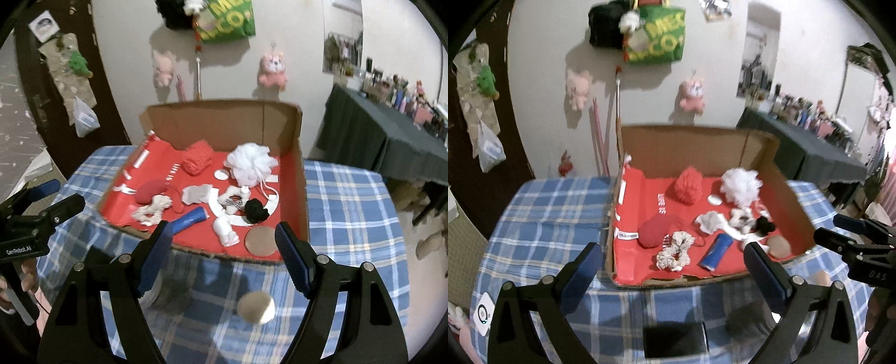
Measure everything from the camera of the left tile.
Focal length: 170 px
Input: Does a 2 cm opening suffice to grasp the black scrunchie @ (256, 211) across its width? Yes or no?
Output: No
Input: Does a 20 cm opening suffice to grasp the white bath pouf @ (250, 164) across its width? Yes or no?
Output: Yes
Input: Which is closer: the round lidded jar @ (256, 308), the blue roll @ (192, 220)?
Output: round lidded jar
Input: Estimate depth: the cream scrunchie @ (152, 211). In centimeters, please. Leave out the unit.
Output: 30
